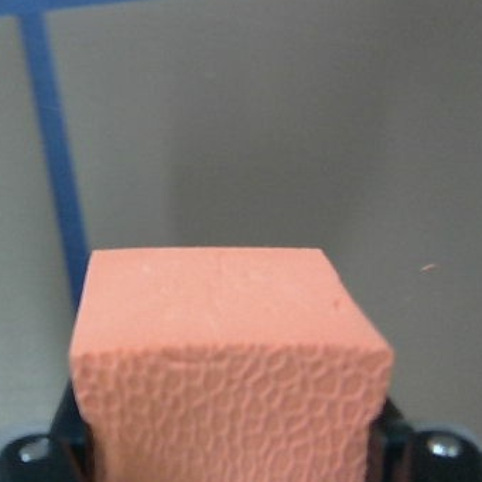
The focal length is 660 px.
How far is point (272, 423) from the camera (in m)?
0.124
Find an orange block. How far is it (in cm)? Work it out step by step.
Pixel: (231, 368)
Endpoints: (81, 408), (379, 408)
Span in pixels = 379 − 81 = 298 px
True span ≈ 5.6 cm
Distance = focal length × true span / span in pixels = 660 × 5.6 / 298 = 12.4 cm
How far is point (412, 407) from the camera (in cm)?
25.8
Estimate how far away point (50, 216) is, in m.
0.252
